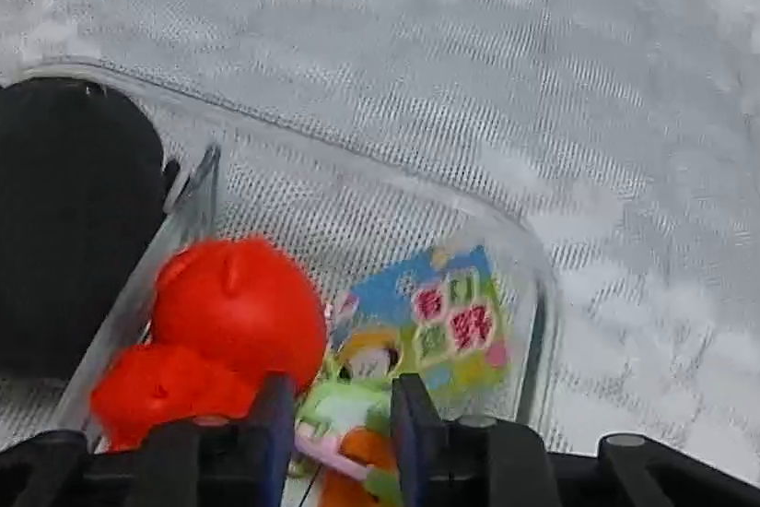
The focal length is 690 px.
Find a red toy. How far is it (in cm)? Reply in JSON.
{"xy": [237, 312], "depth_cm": 16.5}
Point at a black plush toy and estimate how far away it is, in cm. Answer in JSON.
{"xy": [52, 182], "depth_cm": 16.1}
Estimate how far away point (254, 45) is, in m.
0.309
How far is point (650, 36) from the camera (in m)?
0.394
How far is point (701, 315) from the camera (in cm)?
26.2
